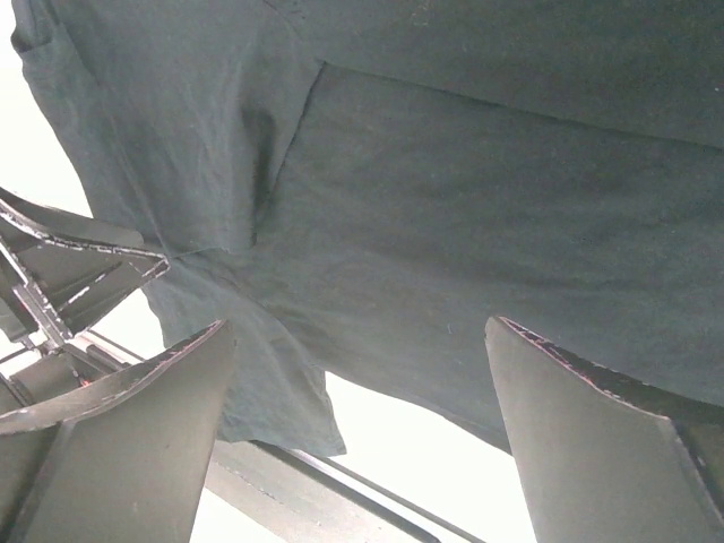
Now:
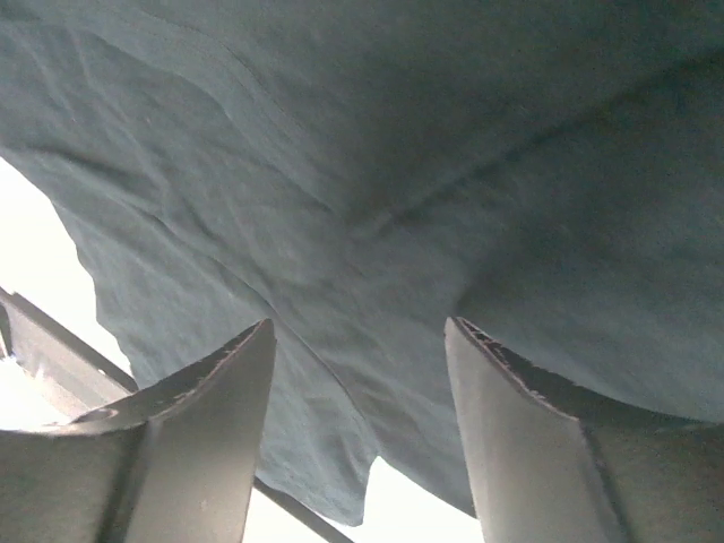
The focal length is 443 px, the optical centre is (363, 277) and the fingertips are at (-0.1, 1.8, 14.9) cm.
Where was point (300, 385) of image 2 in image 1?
[264, 333]
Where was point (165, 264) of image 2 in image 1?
[187, 285]
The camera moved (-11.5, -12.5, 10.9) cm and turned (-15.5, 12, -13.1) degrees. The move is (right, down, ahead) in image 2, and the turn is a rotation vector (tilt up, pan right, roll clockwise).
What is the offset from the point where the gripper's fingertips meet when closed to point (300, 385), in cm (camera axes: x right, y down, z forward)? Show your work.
In image 1: (264, 333)
Lens distortion: small
With the camera's turn undone = (264, 333) rotated by (15.5, -12, 13.1) degrees = (162, 175)
Parallax in y = 175 - 385 = -210 px
Pixels from centre = 175 - 277 = -102 px
Depth = (focal length · move down - pixels from centre · move ahead) / parallax = (443 · (-12.5) - (-102) · 10.9) / (-210) = (-5537.5 - (-1111.8)) / (-210) = -4425.7 / (-210) = 21.1 cm
Right of the camera = (x - centre x) · depth / focal length = (300 - 363) · 21.1 / 443 = -3.0 cm
Down from the camera = (y - centre y) · depth / focal length = (385 - 277) · 21.1 / 443 = 5.1 cm
Offset = (right, down, depth) - fingertips = (-3.0, 5.1, 21.1) - (-0.1, 1.8, 14.9) = (-2.9, 3.3, 6.2) cm
Would closing now pinch that exact spot? no
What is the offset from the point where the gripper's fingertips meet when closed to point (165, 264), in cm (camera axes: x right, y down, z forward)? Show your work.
In image 1: (187, 285)
Lens distortion: small
With the camera's turn undone = (187, 285) rotated by (15.5, -12, 13.1) degrees = (74, 97)
Parallax in y = 97 - 264 = -167 px
Pixels from centre = 97 - 277 = -180 px
Depth = (focal length · move down - pixels from centre · move ahead) / parallax = (443 · (-12.5) - (-180) · 10.9) / (-167) = (-5537.5 - (-1962)) / (-167) = -3575.5 / (-167) = 21.4 cm
Right of the camera = (x - centre x) · depth / focal length = (165 - 363) · 21.4 / 443 = -9.6 cm
Down from the camera = (y - centre y) · depth / focal length = (264 - 277) · 21.4 / 443 = -0.6 cm
Offset = (right, down, depth) - fingertips = (-9.6, -0.6, 21.4) - (-0.1, 1.8, 14.9) = (-9.5, -2.4, 6.5) cm
Would closing now pinch that exact spot? no
